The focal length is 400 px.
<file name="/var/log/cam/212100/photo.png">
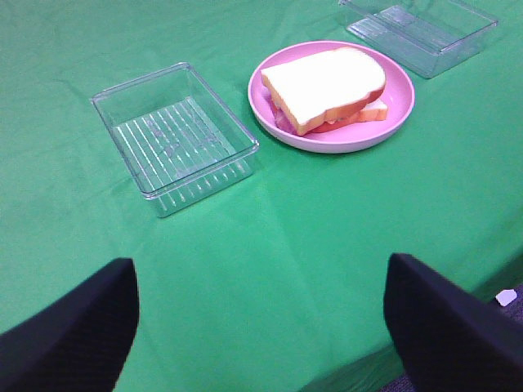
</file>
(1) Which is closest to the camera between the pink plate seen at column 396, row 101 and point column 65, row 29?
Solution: The pink plate seen at column 396, row 101
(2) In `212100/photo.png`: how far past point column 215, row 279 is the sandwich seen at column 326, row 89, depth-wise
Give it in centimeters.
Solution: 10.5 cm
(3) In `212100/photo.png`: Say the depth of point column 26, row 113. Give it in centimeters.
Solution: 55.8 cm
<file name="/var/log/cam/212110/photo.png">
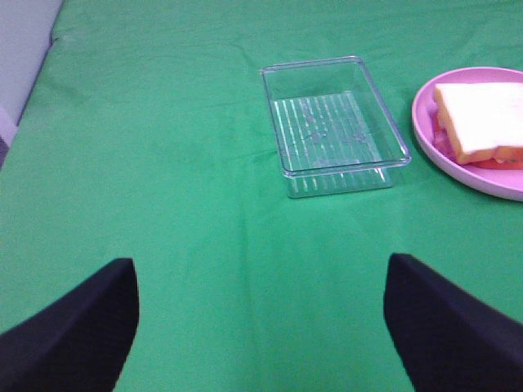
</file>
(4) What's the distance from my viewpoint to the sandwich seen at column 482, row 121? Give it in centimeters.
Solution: 44.4 cm
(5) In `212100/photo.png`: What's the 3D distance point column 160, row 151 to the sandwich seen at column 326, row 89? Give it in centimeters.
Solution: 21.8 cm
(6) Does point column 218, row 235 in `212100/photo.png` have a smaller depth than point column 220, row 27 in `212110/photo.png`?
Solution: Yes
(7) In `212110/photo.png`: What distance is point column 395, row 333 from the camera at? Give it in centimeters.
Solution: 11.4 cm
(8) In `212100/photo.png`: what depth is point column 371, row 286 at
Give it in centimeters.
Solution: 37.7 cm
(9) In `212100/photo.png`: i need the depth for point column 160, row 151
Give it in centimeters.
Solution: 49.9 cm
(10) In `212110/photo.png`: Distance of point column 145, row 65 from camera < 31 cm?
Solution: No
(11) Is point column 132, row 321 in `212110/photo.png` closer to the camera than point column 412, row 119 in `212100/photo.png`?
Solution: Yes
